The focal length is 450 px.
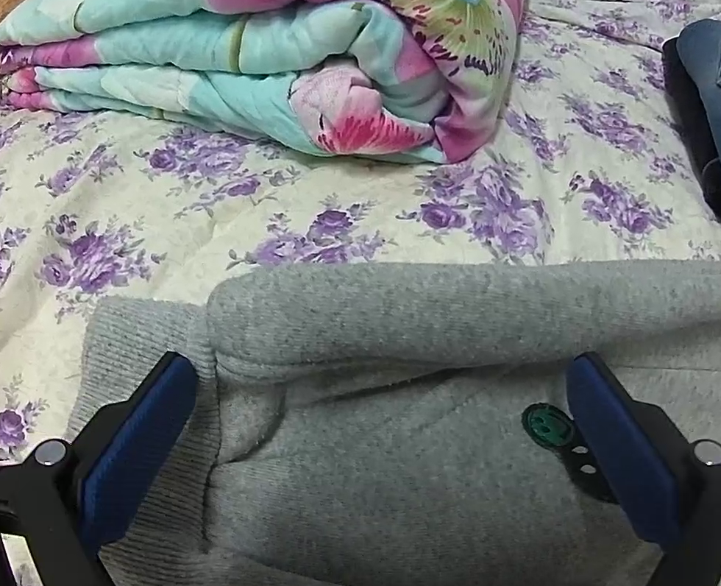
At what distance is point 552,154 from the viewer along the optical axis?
0.237m

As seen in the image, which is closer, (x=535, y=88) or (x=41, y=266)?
(x=41, y=266)

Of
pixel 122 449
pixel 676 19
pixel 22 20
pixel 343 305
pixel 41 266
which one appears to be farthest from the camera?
pixel 676 19

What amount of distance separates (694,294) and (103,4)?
353 millimetres

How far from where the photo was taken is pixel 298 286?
0.104 metres

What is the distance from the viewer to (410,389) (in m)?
0.125

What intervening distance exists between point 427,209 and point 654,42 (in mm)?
380

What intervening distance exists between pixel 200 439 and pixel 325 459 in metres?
0.034

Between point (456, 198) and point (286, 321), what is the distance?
120 millimetres

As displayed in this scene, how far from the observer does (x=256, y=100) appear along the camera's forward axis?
0.211 m

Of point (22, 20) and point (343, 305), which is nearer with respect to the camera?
point (343, 305)

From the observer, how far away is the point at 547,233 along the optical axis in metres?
0.197

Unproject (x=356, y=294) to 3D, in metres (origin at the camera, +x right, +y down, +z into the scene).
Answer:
(-0.001, 0.000, 0.104)

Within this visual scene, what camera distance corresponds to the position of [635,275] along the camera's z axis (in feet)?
0.393

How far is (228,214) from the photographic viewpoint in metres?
0.199

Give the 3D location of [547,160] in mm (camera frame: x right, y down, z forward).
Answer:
(106, -72, 231)

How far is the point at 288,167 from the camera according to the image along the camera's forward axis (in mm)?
225

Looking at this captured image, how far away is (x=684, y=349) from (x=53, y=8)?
1.448 feet

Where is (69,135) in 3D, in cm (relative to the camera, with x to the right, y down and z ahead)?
(-19.8, -9.8, 24.5)

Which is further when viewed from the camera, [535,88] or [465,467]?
[535,88]

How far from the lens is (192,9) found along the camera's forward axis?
0.203m

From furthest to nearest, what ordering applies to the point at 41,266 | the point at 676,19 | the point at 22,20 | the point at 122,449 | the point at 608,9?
the point at 608,9, the point at 676,19, the point at 22,20, the point at 41,266, the point at 122,449

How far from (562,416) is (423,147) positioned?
0.485ft
